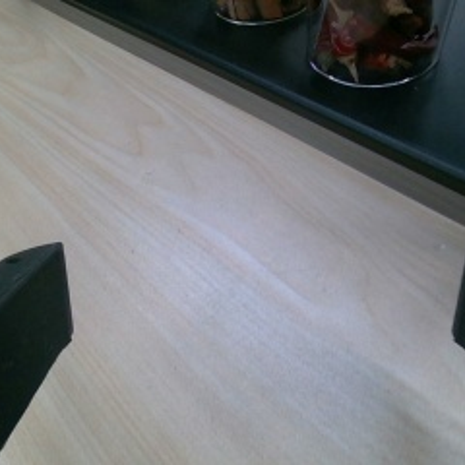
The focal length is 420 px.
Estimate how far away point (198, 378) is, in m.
0.142
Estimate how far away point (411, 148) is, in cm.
16.6
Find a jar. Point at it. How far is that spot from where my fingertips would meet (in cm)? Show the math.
Where the fingertips would meet: pixel (257, 256), depth ≈ 11.2 cm
Jar: pixel (374, 37), depth ≈ 18.0 cm
Ahead = object depth - fingertip depth = 18.0 - 11.2 = 6.8 cm
Right of the fingertips ≈ 5.6 cm
Down from the fingertips ≈ -9.0 cm
Straight-line distance = sqrt(ahead^2 + right^2 + down^2) = sqrt(6.8^2 + 5.6^2 + (-9.0)^2) = 12.6 cm
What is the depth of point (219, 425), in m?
0.133
